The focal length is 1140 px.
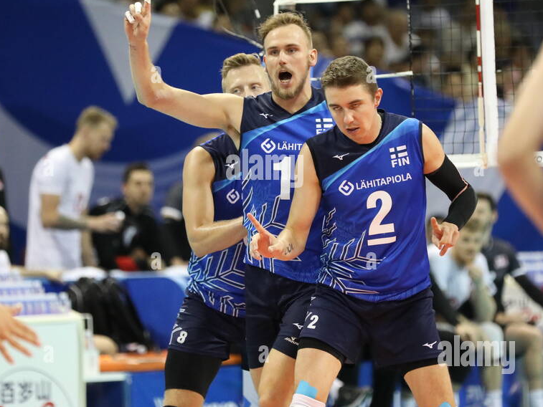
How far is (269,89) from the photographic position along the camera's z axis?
6663 mm

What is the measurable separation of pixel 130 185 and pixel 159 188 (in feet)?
5.93

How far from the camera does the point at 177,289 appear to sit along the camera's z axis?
9.35 m

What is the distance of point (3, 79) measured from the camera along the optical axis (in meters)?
11.2

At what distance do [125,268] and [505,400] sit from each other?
3.69m

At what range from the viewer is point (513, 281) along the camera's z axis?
1048 centimetres

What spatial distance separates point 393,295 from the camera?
568 centimetres

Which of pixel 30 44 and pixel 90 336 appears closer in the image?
pixel 90 336

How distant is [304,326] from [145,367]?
3.45 metres

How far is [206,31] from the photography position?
11.3 meters

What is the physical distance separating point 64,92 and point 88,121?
147 cm

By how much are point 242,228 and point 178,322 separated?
63 cm

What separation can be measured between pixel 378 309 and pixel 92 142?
193 inches

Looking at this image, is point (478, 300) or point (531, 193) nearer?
point (531, 193)

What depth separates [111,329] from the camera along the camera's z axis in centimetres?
933

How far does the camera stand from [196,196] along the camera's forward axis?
6267mm

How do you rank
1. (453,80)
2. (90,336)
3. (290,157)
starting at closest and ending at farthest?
(290,157)
(90,336)
(453,80)

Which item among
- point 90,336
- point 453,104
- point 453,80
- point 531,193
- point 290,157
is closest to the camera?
point 531,193

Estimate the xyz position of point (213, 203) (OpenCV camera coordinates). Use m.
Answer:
(-0.32, 0.00, 6.36)

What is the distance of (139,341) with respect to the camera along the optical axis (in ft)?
30.8

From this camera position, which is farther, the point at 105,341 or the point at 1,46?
the point at 1,46

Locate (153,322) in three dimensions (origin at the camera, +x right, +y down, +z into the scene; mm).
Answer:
(-973, 982, 9457)

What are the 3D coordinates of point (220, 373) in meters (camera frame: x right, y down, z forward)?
(-0.41, 1.36, 9.15)
